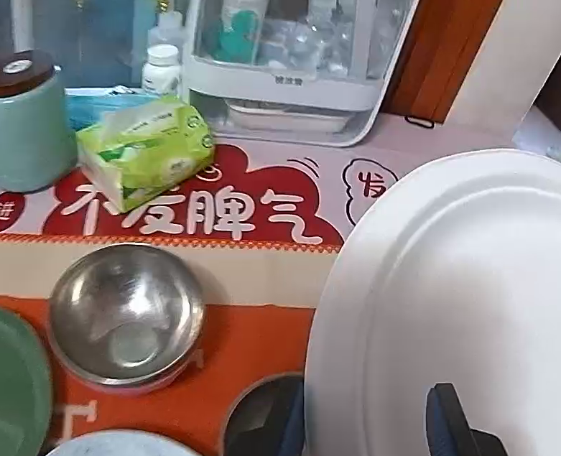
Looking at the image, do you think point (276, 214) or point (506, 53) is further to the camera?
point (506, 53)

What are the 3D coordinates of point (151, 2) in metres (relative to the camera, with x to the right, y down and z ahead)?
(-0.197, -0.327, 0.564)

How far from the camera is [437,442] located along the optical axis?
0.096 m

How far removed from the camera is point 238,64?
478mm

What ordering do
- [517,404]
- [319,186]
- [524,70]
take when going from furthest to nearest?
[524,70] → [319,186] → [517,404]

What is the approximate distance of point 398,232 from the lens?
153 mm

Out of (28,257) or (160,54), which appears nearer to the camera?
(28,257)

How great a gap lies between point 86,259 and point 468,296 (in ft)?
0.922

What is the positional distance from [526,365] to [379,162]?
464 millimetres

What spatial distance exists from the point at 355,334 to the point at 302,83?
41.8 centimetres

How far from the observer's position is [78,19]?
0.582 meters

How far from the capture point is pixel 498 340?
6.15 inches

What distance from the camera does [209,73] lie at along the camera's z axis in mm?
488

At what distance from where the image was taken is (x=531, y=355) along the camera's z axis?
156 mm

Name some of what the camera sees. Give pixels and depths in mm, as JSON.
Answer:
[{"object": "steel bowl", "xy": [127, 318], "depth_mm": 330}, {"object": "table", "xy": [269, 326], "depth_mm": 386}]

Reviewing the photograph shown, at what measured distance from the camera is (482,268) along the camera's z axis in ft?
0.546

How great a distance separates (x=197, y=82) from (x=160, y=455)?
1.306 ft

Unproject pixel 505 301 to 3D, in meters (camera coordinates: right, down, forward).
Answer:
(0.092, 0.029, 0.164)
